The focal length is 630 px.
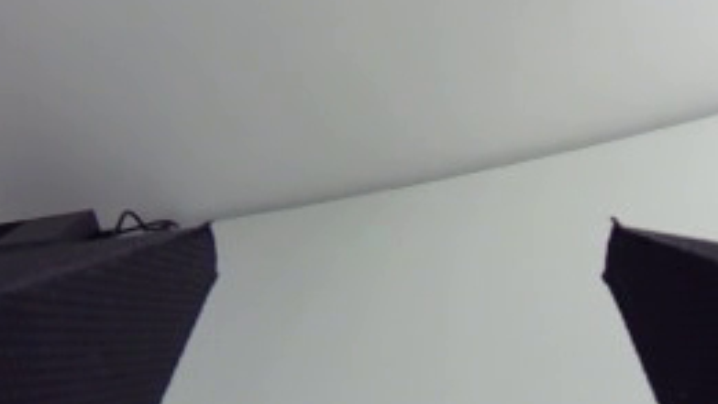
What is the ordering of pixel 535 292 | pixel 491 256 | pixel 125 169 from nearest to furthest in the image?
1. pixel 535 292
2. pixel 491 256
3. pixel 125 169

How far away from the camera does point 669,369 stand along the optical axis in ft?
0.312

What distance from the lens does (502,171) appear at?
76.3 cm

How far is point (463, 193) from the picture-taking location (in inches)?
28.70

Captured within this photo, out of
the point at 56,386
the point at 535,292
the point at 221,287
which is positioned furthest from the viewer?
the point at 221,287

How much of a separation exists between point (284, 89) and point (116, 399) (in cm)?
72.2

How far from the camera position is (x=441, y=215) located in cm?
68.1

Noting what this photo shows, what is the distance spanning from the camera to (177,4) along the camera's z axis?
755 mm

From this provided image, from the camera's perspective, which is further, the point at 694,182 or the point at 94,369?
the point at 694,182

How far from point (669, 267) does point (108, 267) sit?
0.088 meters

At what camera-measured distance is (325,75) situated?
774 mm

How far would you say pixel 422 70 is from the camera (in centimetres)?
76.0

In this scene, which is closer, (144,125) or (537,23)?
(537,23)

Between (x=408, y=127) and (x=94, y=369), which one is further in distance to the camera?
(x=408, y=127)

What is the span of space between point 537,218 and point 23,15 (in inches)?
29.09

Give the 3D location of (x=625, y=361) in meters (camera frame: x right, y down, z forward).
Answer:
(0.164, 0.107, 0.362)

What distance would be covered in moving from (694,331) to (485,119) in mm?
709

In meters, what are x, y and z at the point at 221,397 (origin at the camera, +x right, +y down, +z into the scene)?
(-0.102, 0.148, 0.444)

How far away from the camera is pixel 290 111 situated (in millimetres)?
797

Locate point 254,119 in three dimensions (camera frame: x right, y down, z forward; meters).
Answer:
(-0.137, -0.105, 0.807)

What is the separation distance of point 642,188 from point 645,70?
22.1 cm

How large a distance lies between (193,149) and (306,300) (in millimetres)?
354

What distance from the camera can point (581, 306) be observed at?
0.436m
